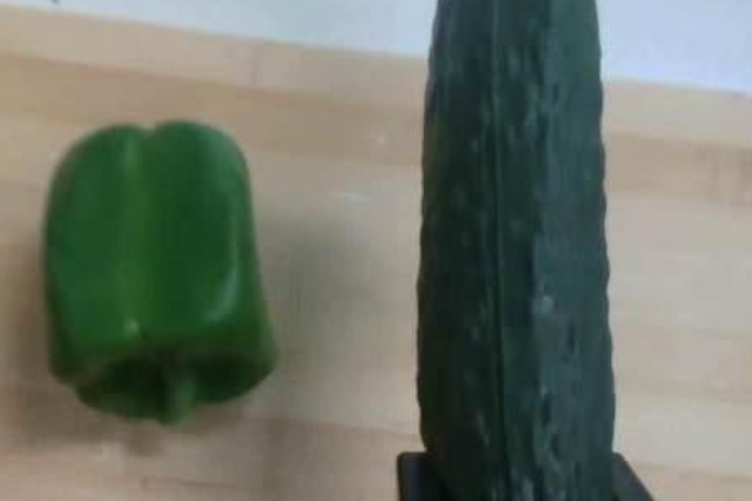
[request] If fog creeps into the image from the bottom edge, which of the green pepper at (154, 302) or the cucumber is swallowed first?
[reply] The cucumber
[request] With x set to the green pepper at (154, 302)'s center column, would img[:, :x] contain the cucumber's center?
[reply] No
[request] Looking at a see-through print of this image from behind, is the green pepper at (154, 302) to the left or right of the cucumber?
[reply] Right
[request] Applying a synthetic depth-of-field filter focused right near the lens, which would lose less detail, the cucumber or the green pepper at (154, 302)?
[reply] The cucumber
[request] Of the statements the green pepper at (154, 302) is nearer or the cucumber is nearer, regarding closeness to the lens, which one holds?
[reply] The cucumber is nearer
